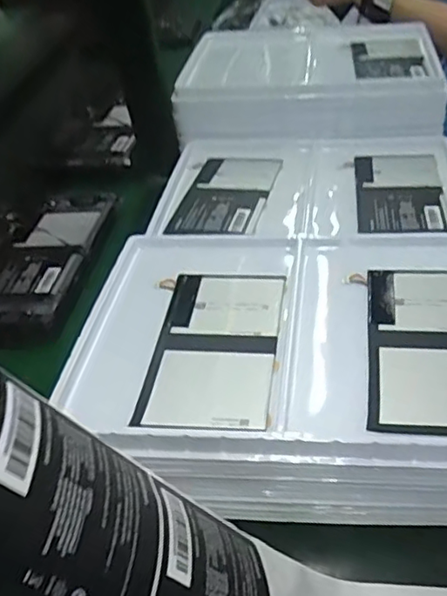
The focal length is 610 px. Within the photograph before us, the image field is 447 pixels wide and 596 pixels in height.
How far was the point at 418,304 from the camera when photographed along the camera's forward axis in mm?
468

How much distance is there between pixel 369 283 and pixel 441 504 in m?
0.187

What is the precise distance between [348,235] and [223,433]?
0.821 ft

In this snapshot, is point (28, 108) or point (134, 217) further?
point (28, 108)

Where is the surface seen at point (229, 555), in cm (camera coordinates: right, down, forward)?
(0.2, 11.8, 26.8)

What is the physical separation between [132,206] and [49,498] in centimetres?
60.9

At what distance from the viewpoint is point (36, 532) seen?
18.8 cm

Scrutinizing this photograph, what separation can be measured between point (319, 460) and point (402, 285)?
0.592ft

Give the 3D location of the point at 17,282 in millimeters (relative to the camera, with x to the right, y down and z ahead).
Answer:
(-212, -14, 663)

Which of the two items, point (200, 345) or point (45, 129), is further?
point (45, 129)

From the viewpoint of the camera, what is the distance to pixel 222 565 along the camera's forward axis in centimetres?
25.7

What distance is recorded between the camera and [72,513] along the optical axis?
20.1cm

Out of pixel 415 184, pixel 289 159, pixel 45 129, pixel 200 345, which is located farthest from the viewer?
pixel 45 129

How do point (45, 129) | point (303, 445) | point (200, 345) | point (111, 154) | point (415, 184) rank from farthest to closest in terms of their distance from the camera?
point (45, 129), point (111, 154), point (415, 184), point (200, 345), point (303, 445)

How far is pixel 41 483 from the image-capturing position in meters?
0.197

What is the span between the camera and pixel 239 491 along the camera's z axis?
0.401 meters

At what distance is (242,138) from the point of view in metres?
0.755

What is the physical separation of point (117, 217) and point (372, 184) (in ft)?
1.020

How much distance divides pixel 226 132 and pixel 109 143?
221 mm

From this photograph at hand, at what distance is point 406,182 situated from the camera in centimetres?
65.8

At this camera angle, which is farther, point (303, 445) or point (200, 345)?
point (200, 345)

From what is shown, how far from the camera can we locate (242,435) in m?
0.382

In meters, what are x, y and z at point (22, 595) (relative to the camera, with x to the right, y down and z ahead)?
(-0.060, 0.089, 0.181)
